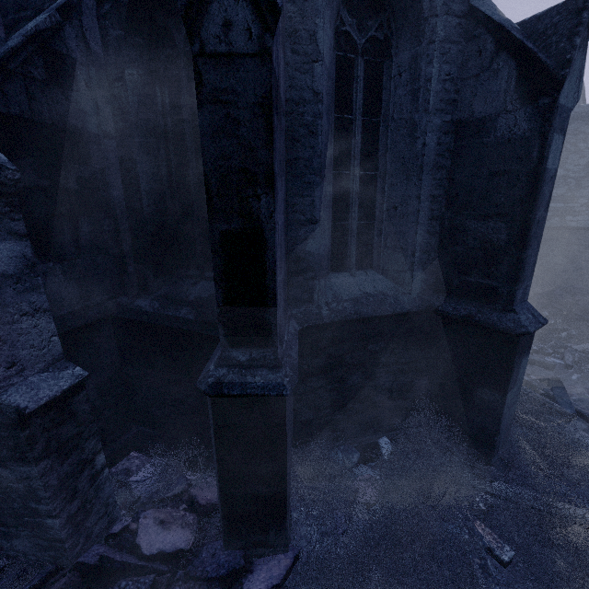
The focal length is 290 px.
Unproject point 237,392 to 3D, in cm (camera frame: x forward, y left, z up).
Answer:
(230, 44, -77)

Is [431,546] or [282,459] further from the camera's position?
[431,546]

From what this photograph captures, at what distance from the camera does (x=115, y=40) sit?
3670mm

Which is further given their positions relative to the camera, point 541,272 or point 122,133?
point 541,272

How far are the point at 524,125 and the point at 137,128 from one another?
462cm

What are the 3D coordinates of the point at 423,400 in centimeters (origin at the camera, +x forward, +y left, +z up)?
(448, -197, -162)

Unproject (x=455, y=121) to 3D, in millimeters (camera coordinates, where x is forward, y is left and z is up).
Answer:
(3617, -1972, 2119)

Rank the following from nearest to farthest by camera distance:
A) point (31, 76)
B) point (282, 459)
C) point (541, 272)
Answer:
point (282, 459)
point (31, 76)
point (541, 272)

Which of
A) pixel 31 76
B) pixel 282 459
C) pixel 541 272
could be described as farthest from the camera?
pixel 541 272

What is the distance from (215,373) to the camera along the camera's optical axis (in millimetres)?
2383

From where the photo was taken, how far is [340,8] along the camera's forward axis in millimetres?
3357

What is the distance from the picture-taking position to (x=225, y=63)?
1.88 metres

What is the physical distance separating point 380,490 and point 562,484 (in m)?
2.57

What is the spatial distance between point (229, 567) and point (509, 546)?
2973 millimetres

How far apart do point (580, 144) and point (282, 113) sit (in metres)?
20.0

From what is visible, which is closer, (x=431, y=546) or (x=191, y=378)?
(x=431, y=546)

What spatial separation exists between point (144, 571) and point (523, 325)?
4545 mm

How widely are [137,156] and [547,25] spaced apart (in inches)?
192

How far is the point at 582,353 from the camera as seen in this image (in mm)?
7293

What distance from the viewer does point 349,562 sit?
2.93 meters

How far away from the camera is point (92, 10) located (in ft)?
11.9

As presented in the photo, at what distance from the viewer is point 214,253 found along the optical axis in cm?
223

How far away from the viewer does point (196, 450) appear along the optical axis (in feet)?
14.0
